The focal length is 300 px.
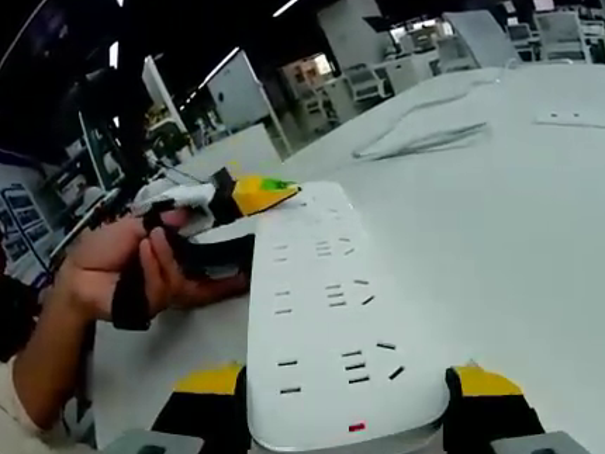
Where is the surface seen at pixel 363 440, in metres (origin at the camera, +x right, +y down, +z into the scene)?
(0.016, 0.065, 0.071)

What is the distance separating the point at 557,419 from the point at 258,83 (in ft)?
7.887

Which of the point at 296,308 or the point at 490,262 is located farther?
the point at 490,262

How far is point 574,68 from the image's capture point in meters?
0.455

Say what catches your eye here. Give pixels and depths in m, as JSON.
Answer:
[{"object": "strip", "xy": [338, 316], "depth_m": 0.121}, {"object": "table", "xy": [601, 232], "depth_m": 0.114}]

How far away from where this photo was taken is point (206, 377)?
9.0 centimetres

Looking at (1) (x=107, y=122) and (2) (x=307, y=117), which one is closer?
(1) (x=107, y=122)

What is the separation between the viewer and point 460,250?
0.567ft

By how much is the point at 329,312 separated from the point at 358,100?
4114 mm

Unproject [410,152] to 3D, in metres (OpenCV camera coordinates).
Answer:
(0.136, -0.097, 0.355)

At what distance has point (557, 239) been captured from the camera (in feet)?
0.437

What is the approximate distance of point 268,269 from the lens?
15.9 centimetres

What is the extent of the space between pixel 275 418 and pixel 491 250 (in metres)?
0.157

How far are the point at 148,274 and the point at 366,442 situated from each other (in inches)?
7.64

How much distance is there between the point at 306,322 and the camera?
121 millimetres

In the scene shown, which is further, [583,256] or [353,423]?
[583,256]

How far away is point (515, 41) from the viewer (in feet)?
10.406

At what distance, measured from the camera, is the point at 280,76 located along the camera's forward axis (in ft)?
16.451
